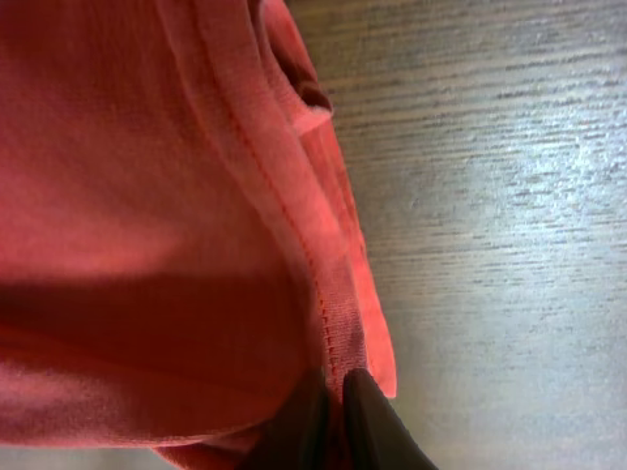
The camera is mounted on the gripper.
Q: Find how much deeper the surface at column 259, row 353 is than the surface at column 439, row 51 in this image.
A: 2.4 inches
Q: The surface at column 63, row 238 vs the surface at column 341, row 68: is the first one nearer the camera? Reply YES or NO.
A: NO
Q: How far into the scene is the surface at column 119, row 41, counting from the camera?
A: 3.5 inches
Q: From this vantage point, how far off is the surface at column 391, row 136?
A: 4.0 inches
